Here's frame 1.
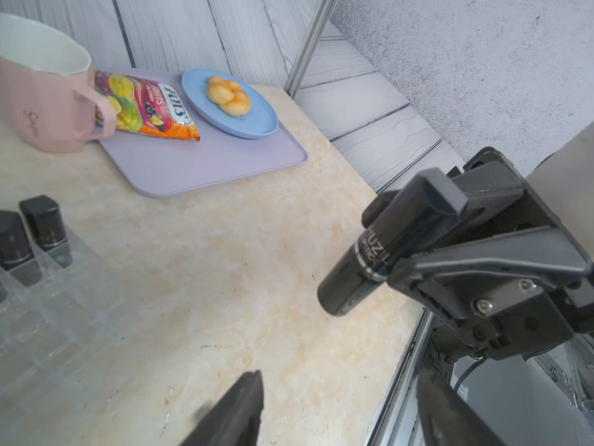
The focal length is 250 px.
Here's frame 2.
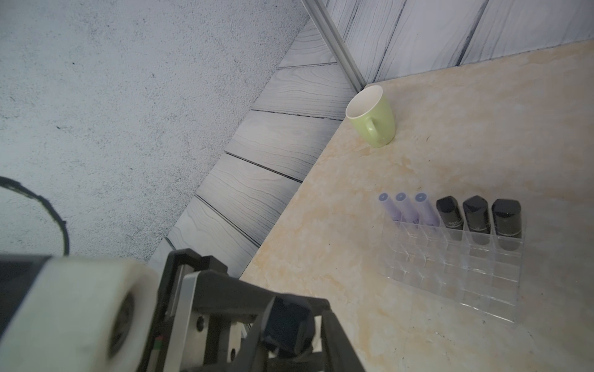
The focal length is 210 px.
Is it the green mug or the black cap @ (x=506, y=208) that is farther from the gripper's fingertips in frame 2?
the green mug
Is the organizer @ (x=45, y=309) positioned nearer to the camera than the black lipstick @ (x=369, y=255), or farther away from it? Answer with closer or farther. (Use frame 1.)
farther
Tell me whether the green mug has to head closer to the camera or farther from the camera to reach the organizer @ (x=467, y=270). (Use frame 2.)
closer
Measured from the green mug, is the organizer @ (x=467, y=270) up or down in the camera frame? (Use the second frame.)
down
